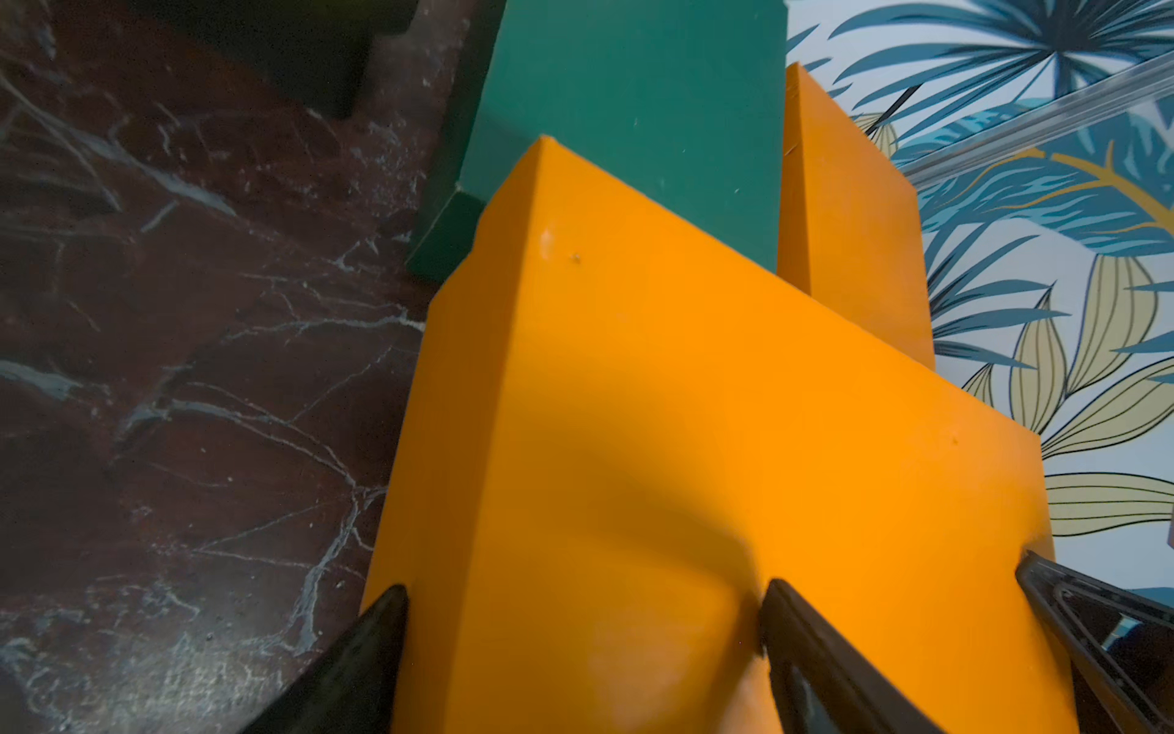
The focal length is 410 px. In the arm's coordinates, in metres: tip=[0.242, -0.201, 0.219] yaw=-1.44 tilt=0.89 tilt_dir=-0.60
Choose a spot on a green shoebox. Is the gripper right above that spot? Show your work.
Green shoebox: at (654, 82)
Spot straight below the gripper: (586, 597)
Offset right in the picture ≈ 0.119 m
Offset up in the picture ≈ 0.243 m
Picture right, in the arm's axes = (cos(yaw), sin(yaw)) = (cos(-1.44), sin(-1.44)) = (0.130, -0.991)
Picture up, in the arm's axes = (-sin(yaw), cos(yaw)) = (0.991, 0.130)
Move = offset right × picture right + offset up × picture up = 0.119 × (0.130, -0.991) + 0.243 × (0.991, 0.130) = (0.256, -0.086) m
Goal = tip + move = (0.242, -0.201) + (0.256, -0.086) = (0.498, -0.287) m
Length of the move = √(0.256² + (-0.086)²) = 0.270 m
Lined up (within 0.02 m)? 0.270 ≥ 0.02, so no
